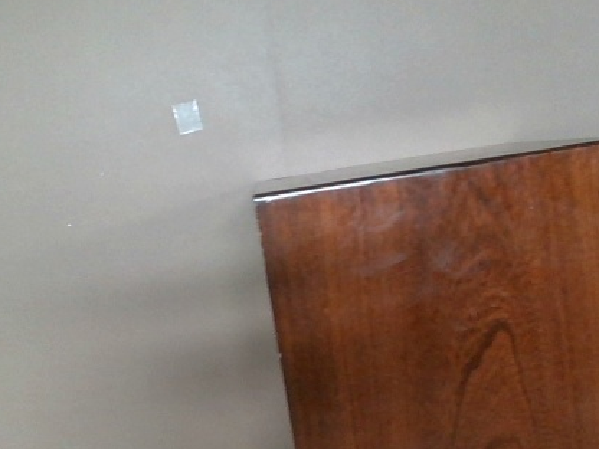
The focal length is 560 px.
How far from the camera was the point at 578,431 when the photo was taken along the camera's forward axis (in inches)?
16.07

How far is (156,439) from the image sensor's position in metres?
0.597

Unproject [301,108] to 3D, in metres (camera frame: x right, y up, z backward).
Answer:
(0.001, 0.115, -0.572)

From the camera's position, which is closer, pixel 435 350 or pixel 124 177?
pixel 435 350

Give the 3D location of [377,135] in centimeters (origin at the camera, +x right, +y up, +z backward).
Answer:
(7.8, 8.8, -58.1)

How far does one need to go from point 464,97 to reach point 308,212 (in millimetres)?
288

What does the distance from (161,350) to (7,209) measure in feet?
0.710

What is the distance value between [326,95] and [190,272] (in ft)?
0.744

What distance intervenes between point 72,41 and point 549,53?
470 millimetres

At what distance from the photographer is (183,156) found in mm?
568

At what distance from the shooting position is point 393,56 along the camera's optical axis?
1.883 ft

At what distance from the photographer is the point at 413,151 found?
586 millimetres

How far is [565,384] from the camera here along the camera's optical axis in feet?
1.322

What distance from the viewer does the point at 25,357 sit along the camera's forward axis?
576 millimetres

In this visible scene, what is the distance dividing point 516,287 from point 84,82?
436mm

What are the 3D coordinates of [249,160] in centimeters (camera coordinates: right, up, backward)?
(-5.1, 6.4, -57.3)

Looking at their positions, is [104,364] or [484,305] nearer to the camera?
[484,305]

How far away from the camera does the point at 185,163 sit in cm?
56.9

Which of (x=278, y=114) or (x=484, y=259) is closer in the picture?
(x=484, y=259)

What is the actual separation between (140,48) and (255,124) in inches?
5.26

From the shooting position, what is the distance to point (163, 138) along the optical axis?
1.851 ft
